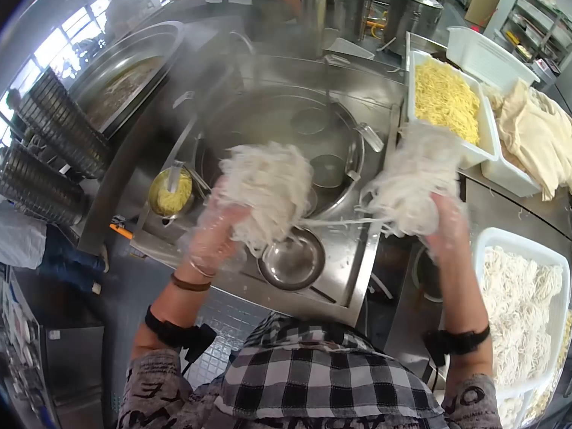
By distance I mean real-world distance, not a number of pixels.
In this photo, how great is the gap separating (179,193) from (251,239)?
42.3 centimetres

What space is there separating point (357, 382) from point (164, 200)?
2.124 ft

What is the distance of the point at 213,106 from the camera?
725 mm

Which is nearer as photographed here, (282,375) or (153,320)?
(282,375)

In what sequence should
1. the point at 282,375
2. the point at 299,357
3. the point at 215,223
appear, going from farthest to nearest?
1. the point at 215,223
2. the point at 299,357
3. the point at 282,375

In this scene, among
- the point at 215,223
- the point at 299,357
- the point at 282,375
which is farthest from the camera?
the point at 215,223

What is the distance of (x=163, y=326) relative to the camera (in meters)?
0.277

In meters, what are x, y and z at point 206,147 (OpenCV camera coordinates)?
(-0.253, -0.208, 0.679)

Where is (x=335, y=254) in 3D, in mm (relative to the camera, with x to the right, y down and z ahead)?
(125, 104, 579)

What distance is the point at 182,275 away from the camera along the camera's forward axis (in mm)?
291

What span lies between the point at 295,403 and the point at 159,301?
0.232 m

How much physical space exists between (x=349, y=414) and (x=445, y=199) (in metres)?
0.255

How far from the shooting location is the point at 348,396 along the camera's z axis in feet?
0.570

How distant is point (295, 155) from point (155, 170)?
1.007 meters

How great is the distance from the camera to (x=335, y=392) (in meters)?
0.181

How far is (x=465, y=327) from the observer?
224 millimetres

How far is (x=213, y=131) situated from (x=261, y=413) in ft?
2.436

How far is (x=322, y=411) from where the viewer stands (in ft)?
0.509

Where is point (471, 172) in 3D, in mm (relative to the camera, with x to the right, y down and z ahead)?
(645, -154, 615)

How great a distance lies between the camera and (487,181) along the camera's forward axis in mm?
607

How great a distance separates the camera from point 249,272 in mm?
537

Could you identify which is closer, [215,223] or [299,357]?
[299,357]
